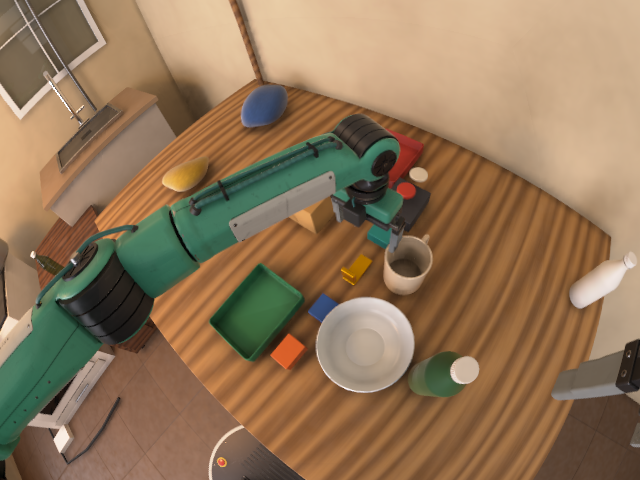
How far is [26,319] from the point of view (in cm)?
18.4

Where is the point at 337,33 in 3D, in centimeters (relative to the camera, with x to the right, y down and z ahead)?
(5.6, -66.4, 74.7)

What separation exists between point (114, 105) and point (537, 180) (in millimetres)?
2147

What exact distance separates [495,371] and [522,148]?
0.60 m

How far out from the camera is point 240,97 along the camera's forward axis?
113.3cm

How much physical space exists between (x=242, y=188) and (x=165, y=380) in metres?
1.65

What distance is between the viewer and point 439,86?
2.256ft

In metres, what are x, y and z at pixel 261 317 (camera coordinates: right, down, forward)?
(-0.133, 0.177, 0.624)

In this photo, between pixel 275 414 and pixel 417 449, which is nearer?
pixel 417 449

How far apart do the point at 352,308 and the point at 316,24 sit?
0.88 meters

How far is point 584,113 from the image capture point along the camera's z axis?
42.3 cm

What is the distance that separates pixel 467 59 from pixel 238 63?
1.08 m

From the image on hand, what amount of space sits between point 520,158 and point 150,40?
2.28m

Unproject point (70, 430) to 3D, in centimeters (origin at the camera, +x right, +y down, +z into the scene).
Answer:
(-188.4, 143.8, 119.7)

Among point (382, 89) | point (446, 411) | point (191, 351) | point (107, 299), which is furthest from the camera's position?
point (382, 89)

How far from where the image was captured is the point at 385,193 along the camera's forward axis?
1.372ft

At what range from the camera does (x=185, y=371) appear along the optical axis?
140.3 cm

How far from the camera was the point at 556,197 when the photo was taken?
65.4 centimetres

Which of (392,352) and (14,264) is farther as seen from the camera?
(14,264)

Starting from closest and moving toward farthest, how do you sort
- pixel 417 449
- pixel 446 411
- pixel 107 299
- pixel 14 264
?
pixel 107 299, pixel 417 449, pixel 446 411, pixel 14 264

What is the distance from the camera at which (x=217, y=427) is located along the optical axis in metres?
1.23

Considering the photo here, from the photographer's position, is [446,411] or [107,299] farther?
[446,411]

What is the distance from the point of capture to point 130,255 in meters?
0.25
